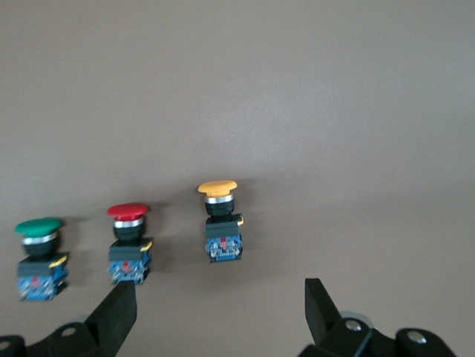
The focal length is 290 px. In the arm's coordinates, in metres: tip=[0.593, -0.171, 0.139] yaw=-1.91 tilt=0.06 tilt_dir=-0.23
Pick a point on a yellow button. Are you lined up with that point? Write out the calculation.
Yellow button: pixel (221, 220)
Where the gripper would land: (228, 232)
Offset right in the image ≈ -0.007 m
Offset up in the image ≈ 0.010 m
Image right, in the arm's axes = (cos(yaw), sin(yaw)) = (cos(-1.91), sin(-1.91)) = (-0.333, -0.943)
Image up, in the arm's axes = (-sin(yaw), cos(yaw)) = (0.943, -0.333)
Move = offset right · image right + offset up · image up = -0.007 · (-0.333, -0.943) + 0.010 · (0.943, -0.333) = (0.012, 0.003) m
Target = tip + move = (0.593, -0.171) + (0.012, 0.003) = (0.605, -0.168) m
Length of the move = √(0.012² + 0.003²) = 0.012 m
Lined up (within 0.02 m)? 0.012 < 0.02, so yes
